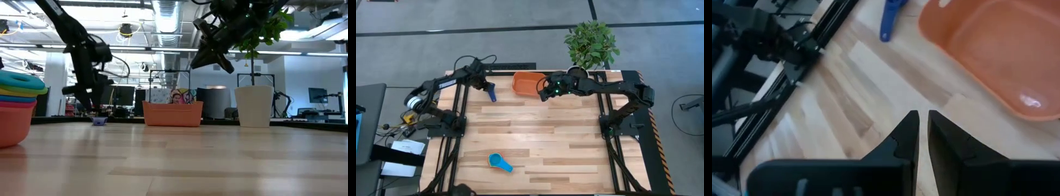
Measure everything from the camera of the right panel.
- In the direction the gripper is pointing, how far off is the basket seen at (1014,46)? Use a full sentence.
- The approach depth from the fingertips to the basket seen at (1014,46) is about 17.5 cm.
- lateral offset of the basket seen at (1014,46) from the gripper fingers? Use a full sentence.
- The left/right displacement of the basket seen at (1014,46) relative to the tool tip is 13.6 cm to the right.
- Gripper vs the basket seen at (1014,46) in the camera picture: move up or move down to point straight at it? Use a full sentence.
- Pointing the TCP at the basket seen at (1014,46) means moving it in the image up.
